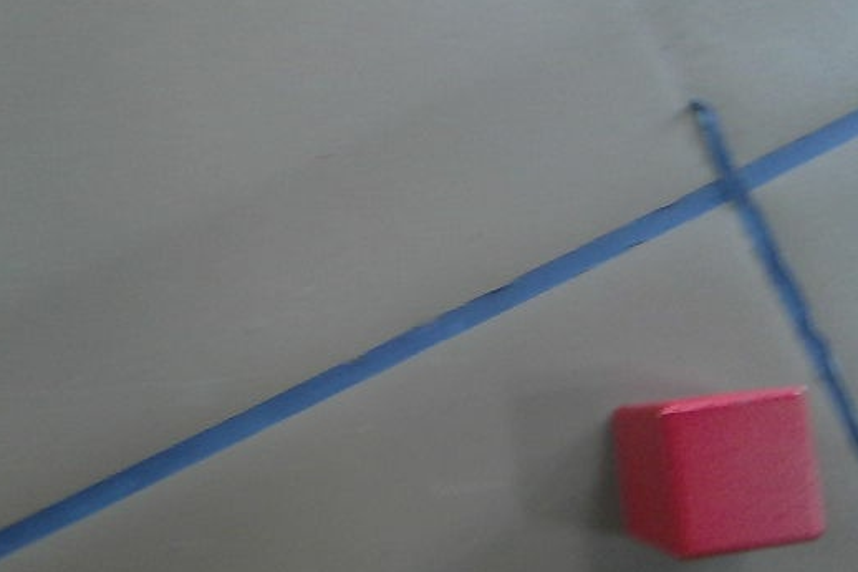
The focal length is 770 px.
- width of the red block at (718,470) in scene: 66 millimeters
- measured depth of the red block at (718,470): 247 millimeters
